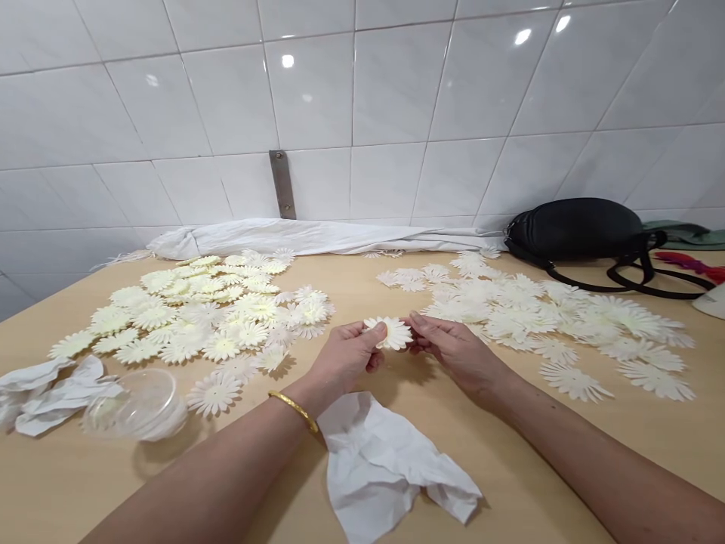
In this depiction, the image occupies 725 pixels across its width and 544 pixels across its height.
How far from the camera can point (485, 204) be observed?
630 mm

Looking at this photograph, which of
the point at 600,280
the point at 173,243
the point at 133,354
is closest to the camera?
the point at 133,354

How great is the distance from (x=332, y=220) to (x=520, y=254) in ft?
1.405

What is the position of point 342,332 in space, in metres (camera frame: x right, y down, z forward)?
(-0.023, 0.089, 0.264)

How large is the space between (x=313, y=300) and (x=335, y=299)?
1.70 inches

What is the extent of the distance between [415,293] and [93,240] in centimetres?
92.5

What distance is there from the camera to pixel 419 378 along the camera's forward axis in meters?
0.302

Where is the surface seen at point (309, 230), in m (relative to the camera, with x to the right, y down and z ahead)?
(-0.131, -0.137, 0.569)

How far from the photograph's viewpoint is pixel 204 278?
0.428 m

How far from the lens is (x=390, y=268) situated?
21.59 inches

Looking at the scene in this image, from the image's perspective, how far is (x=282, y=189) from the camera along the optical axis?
0.525 meters

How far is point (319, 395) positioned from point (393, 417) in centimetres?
8.9

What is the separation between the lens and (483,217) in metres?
0.651

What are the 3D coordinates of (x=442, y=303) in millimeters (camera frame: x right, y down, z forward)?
(128, 69, 432)

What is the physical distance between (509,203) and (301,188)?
490 mm

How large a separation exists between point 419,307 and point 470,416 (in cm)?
19.6

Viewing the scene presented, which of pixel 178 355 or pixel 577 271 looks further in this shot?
pixel 577 271

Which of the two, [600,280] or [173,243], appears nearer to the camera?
[173,243]

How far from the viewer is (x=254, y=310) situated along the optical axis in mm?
356

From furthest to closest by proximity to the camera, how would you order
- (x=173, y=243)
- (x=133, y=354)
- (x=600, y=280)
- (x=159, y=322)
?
(x=600, y=280), (x=173, y=243), (x=159, y=322), (x=133, y=354)

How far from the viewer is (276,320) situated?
0.350m

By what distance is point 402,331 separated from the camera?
27.7cm

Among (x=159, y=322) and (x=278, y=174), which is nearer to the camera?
(x=159, y=322)
